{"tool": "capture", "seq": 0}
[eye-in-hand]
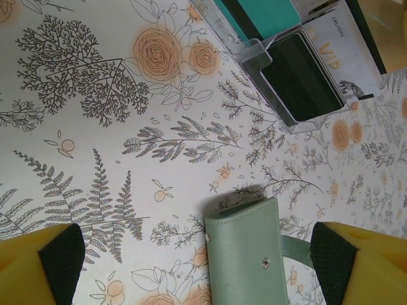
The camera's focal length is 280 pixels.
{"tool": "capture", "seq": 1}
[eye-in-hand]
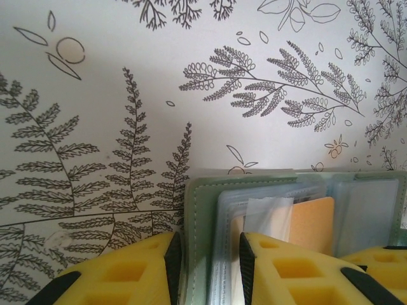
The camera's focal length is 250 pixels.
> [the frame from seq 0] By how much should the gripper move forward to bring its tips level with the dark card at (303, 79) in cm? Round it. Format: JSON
{"estimate_cm": 17}
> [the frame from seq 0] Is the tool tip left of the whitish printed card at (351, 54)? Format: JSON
{"estimate": true}
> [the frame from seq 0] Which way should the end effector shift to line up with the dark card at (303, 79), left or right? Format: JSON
{"estimate": "right"}
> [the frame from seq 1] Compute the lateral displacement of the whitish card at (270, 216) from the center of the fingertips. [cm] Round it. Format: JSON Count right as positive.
{"right_cm": 3}
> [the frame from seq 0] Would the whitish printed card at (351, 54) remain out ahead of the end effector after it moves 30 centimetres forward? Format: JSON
{"estimate": false}
